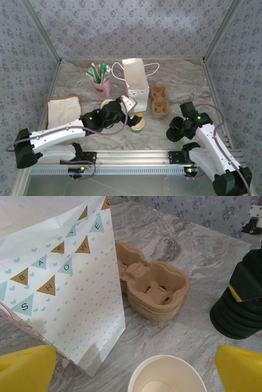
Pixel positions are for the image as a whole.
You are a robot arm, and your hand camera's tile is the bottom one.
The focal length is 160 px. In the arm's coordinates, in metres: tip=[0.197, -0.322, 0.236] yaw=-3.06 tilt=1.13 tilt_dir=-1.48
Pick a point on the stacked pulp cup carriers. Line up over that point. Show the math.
Stacked pulp cup carriers: at (153, 292)
Going straight down, the gripper lands at: (137, 387)
Offset right in the picture: about 0.036 m
Offset up in the picture: about 0.185 m
Picture right, in the arm's axes = (cos(yaw), sin(yaw)) = (cos(-3.06), sin(-3.06)) = (-0.997, -0.082)
Picture up, in the arm's axes = (-sin(yaw), cos(yaw)) = (0.082, -0.997)
Move = offset right * picture right + offset up * picture up = 0.036 * (-0.997, -0.082) + 0.185 * (0.082, -0.997) = (-0.021, -0.187) m
Target = tip + move = (0.197, -0.322) + (-0.021, -0.187) = (0.176, -0.509) m
Distance to move = sqrt((-0.021)^2 + (-0.187)^2) = 0.188 m
Lined up to begin with (within 0.02 m)? 0.188 >= 0.02, so no
